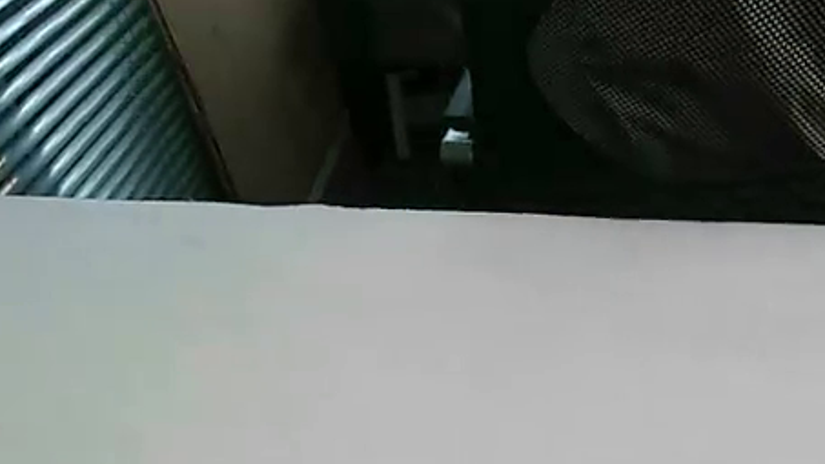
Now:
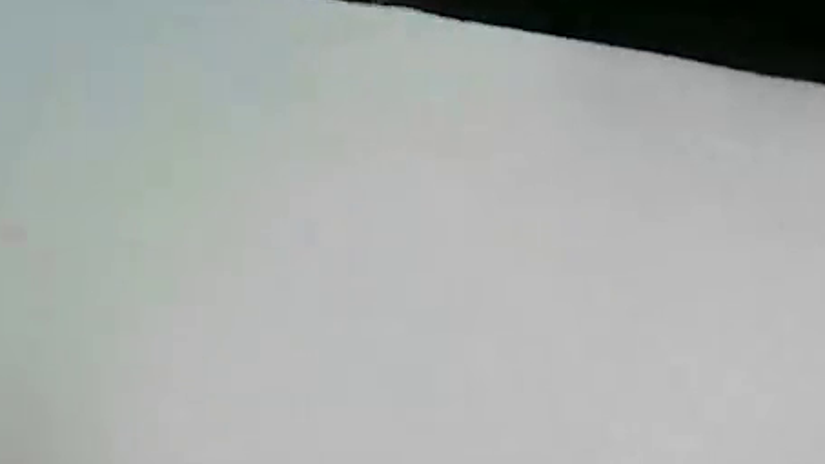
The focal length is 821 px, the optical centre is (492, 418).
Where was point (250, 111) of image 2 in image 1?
[196, 299]
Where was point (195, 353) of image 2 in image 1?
out of view
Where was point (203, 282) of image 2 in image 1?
[161, 443]
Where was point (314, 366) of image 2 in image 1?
out of view
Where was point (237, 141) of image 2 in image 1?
[186, 324]
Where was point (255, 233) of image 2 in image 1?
[205, 396]
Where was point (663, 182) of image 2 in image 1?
[553, 308]
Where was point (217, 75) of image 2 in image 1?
[166, 274]
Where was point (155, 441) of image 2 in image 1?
out of view
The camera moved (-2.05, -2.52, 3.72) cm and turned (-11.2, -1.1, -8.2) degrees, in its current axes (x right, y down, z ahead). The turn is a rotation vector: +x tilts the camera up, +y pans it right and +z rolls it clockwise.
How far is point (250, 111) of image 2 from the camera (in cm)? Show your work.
Match in image 1: (196, 299)
Lens distortion: small
With the camera's turn undone = (196, 299) rotated by (11.2, 1.1, 8.2) degrees = (231, 87)
Parallax in y = 87 - 111 = -24 px
Pixels from centre = 87 - 418 = -331 px
Depth = (focal length * move down - pixels from centre * move ahead) / parallax = (821 * (-2.52) - (-331) * 3.72) / (-24) = (-2068.92 - (-1231.32)) / (-24) = -837.6 / (-24) = 34.9 cm
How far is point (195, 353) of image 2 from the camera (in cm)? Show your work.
Match in image 1: out of view, so can't triangulate
Depth: about 27.5 cm
